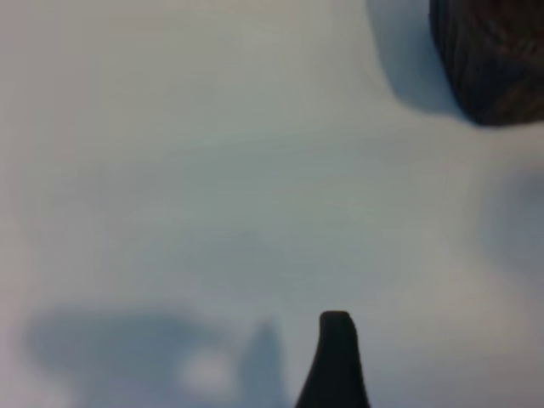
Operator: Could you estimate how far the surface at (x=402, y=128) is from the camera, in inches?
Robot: ~15.3 in
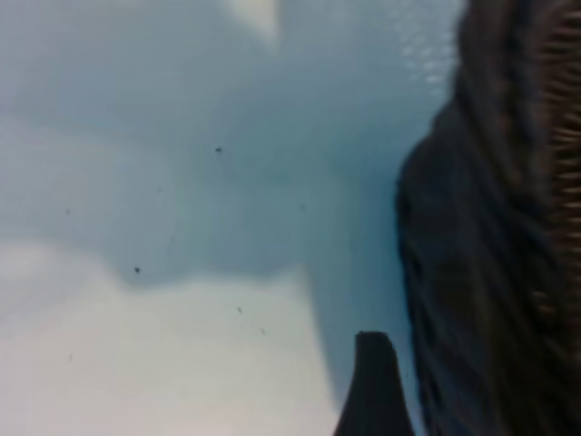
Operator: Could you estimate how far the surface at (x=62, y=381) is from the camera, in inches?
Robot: ~5.8 in
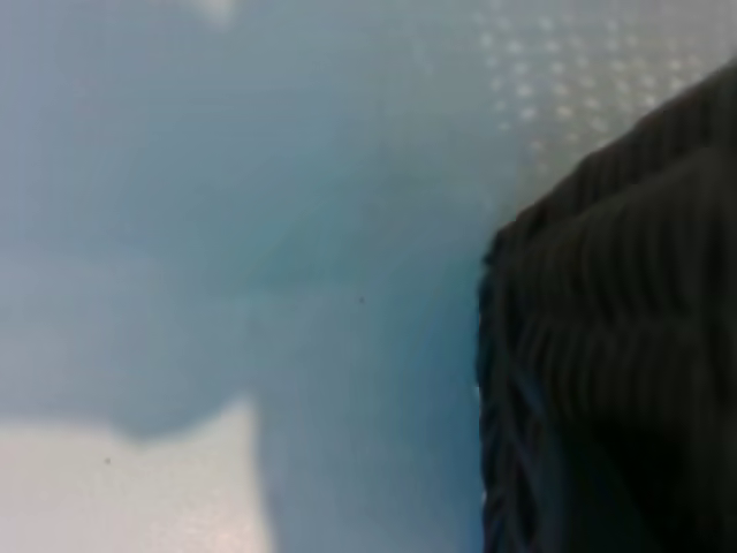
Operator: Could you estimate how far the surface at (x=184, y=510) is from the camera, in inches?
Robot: ~4.4 in
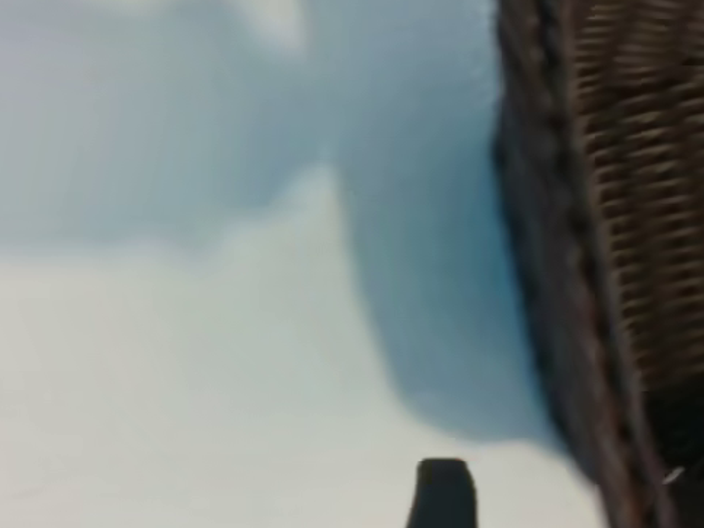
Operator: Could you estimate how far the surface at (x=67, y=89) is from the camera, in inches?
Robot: ~8.3 in
